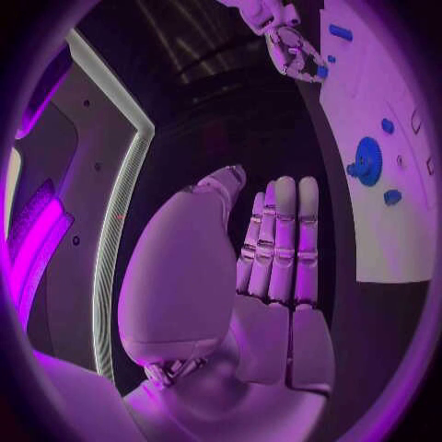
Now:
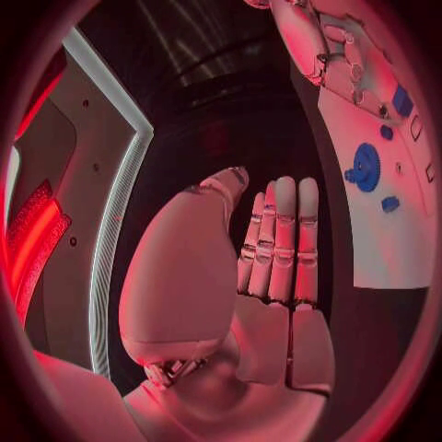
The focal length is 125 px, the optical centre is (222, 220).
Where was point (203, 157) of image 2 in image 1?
[205, 155]
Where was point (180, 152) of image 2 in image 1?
[182, 150]
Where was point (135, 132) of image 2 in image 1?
[136, 130]
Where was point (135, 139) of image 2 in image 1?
[137, 137]
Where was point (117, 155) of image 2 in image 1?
[118, 154]
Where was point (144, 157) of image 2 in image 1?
[145, 155]
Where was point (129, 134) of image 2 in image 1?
[130, 133]
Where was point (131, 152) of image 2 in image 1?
[132, 151]
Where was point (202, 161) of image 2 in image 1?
[203, 158]
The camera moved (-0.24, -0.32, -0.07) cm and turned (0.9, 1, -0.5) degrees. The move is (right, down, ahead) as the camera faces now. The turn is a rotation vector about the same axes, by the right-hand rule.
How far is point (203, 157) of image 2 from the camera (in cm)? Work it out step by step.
Match in image 1: (205, 155)
Lens distortion: too large to triangulate
Depth by eye ≈ 91.5 cm
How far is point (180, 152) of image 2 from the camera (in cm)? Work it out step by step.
Match in image 1: (182, 150)
Lens distortion: too large to triangulate
Depth by eye ≈ 105.0 cm
